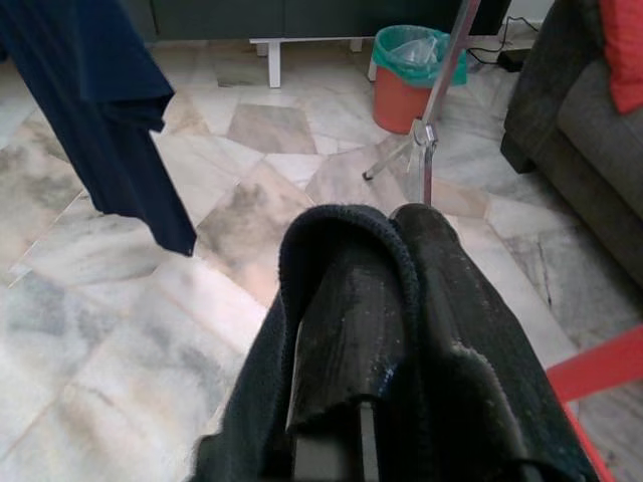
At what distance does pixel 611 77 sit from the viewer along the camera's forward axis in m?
0.878

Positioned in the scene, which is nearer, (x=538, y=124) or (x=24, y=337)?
(x=24, y=337)

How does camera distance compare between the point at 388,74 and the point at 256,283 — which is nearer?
the point at 256,283

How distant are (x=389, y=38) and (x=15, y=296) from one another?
121.0 cm

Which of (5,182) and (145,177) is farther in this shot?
(5,182)

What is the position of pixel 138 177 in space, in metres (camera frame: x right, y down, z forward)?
(-0.284, -0.091, 0.626)

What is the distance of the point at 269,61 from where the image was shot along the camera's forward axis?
1.389m

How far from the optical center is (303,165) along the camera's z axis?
47.86 inches

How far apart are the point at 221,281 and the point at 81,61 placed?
0.594 metres

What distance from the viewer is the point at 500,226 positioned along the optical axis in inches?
44.74

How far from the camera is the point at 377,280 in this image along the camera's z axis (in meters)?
0.062

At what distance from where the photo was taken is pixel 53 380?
0.770 m

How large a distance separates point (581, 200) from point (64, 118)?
45.68 inches

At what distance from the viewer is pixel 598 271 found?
1068 millimetres

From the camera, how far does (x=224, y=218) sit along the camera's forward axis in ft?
3.467

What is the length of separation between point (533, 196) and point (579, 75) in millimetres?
364

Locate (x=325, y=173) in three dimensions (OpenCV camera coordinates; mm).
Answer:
(8, -186, 1202)

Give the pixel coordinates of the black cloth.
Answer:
(353, 301)
